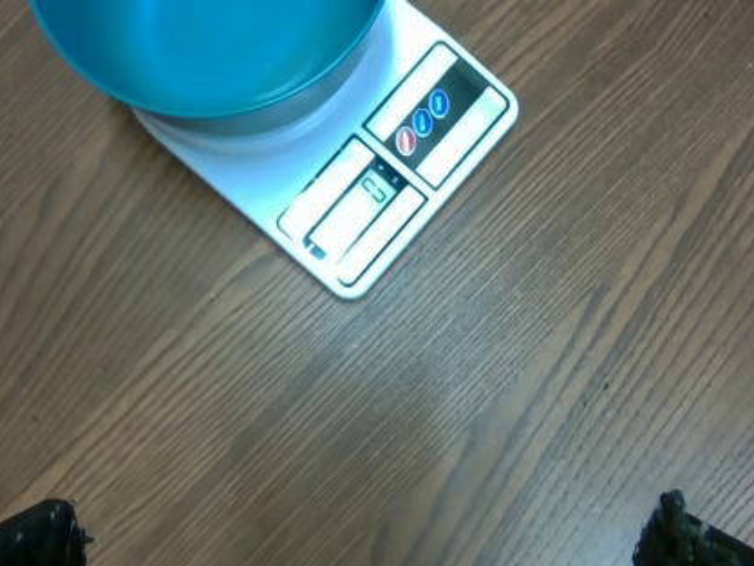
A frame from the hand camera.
### Move the end effector until it points at the blue bowl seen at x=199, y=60 — how far in each direction, sideways and vertical (inches)? Roughly is fine.
left by 4 inches, then up by 2 inches

### Forward gap along the tool axis between gripper tips and the blue bowl (inches)? Roughly is fine.
11 inches

### Estimate how far from the lens the white scale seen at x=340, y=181 is. In inches, please. Roughly is fine.
13 inches

### right shift needed to reach the white scale?
no

